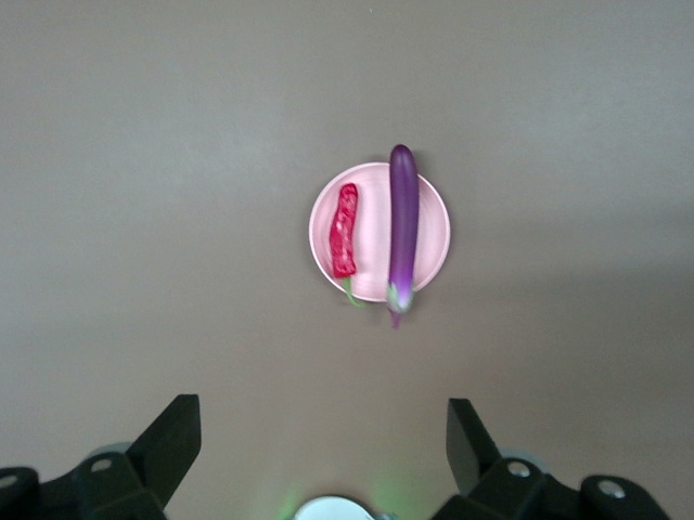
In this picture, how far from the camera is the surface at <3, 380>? 0.709 metres.
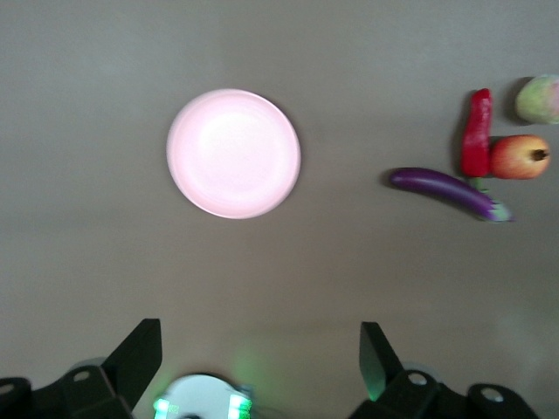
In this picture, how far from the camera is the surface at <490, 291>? 0.658 metres.
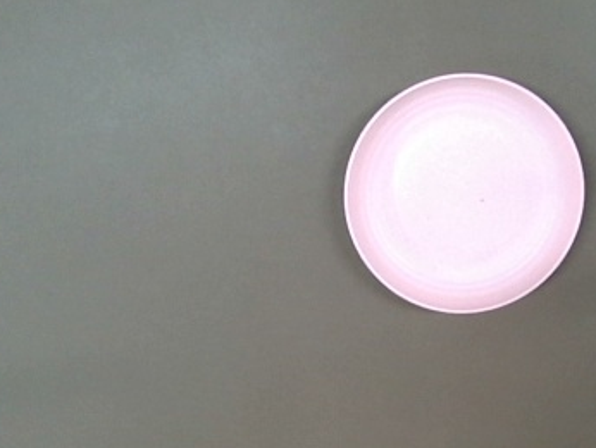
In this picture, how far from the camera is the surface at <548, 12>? 0.537 metres.
